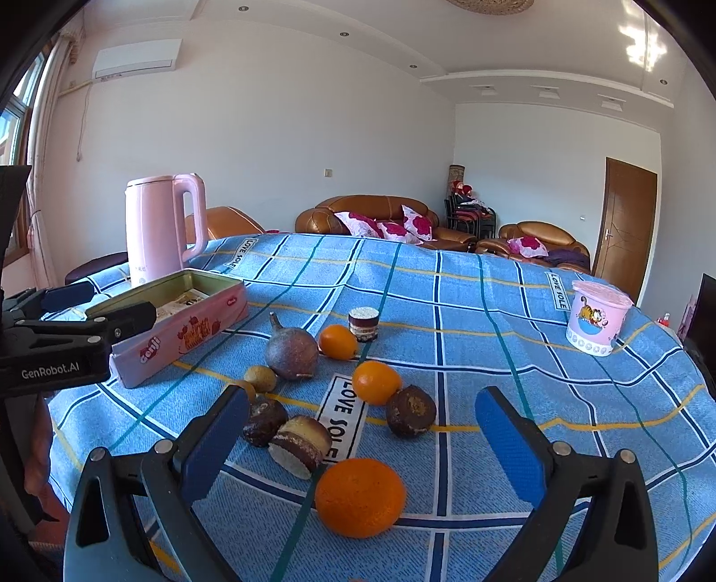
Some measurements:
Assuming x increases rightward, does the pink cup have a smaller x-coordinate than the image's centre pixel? No.
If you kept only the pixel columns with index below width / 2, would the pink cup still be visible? No.
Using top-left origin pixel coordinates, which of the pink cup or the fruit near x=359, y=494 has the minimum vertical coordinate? The pink cup.
